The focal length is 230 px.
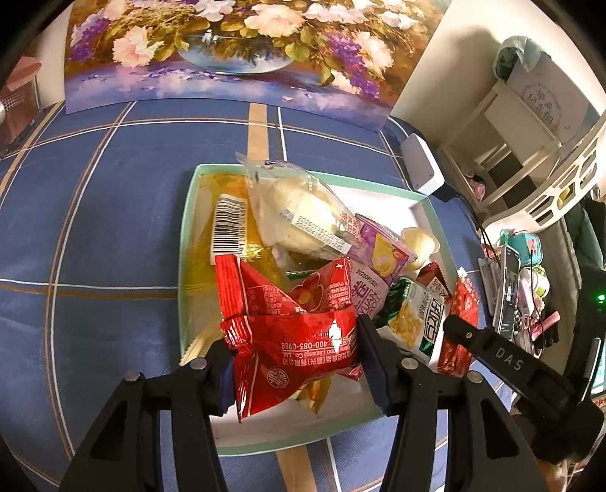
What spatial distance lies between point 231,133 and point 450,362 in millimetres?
337

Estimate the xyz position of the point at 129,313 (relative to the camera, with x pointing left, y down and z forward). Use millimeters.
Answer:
(134, 42, 141)

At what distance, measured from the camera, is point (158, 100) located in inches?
9.37

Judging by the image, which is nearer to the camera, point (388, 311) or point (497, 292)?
point (388, 311)

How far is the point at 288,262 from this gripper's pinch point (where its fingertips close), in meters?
0.05

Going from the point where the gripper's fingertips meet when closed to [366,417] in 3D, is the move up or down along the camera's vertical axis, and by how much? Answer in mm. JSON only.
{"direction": "down", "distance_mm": 90}

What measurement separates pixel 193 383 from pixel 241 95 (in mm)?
362

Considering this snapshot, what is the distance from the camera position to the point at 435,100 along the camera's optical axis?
0.39m

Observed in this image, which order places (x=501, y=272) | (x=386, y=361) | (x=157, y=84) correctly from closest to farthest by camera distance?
(x=386, y=361)
(x=157, y=84)
(x=501, y=272)

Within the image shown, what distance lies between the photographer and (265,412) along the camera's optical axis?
146 mm

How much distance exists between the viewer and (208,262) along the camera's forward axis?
0.490ft

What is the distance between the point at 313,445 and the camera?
145 mm

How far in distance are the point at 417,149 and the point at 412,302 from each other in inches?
11.61

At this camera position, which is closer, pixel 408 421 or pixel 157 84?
pixel 408 421

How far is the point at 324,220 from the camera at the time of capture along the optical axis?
0.14 metres

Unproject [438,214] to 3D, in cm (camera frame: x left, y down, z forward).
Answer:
(-22.3, -7.5, 33.0)

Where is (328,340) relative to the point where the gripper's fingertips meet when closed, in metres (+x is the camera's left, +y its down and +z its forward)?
(-0.011, -0.003, -0.043)

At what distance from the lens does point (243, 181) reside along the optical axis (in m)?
0.17

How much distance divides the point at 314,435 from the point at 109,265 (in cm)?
21.1

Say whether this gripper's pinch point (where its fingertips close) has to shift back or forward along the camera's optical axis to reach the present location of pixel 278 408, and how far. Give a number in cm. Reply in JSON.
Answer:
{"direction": "forward", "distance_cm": 2.0}

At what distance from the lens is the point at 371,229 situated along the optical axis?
6.97 inches

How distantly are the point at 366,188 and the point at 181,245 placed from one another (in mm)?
204

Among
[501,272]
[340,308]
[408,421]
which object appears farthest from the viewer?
[501,272]

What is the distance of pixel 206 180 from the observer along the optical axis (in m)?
0.18

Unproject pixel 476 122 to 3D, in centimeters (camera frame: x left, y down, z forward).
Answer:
(-46.0, -36.2, 40.1)

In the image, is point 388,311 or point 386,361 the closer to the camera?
point 386,361

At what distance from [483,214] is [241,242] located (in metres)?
0.54
